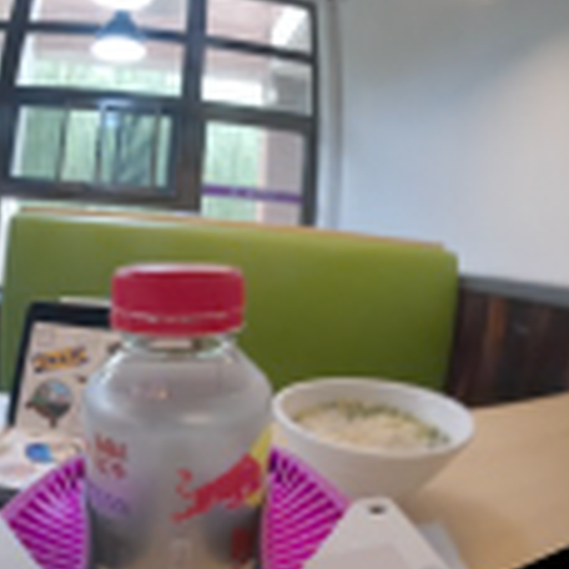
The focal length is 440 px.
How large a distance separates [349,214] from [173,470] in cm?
255.9

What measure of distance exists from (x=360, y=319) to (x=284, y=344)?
230 millimetres

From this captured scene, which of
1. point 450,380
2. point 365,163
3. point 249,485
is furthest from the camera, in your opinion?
point 365,163

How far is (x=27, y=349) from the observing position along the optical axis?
1.538ft

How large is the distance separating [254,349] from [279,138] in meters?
2.226

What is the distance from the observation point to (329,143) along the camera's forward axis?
2845 millimetres

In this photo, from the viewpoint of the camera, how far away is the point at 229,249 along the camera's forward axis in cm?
110.0

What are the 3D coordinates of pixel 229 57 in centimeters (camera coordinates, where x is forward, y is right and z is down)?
(280.0, -32.0, -159.3)

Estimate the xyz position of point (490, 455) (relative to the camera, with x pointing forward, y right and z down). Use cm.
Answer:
(51.3, 29.4, 22.5)

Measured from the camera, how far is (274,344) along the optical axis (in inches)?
45.04

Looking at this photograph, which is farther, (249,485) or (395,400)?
(395,400)

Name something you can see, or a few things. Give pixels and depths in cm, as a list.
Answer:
- white bowl (375, 430): 41.8 cm

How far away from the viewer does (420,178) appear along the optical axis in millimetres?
1804

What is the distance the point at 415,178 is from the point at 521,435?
145.0 cm

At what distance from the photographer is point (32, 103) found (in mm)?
2363

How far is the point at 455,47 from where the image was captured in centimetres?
146.5

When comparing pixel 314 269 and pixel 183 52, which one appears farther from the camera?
pixel 183 52

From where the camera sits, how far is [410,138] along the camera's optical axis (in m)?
1.882
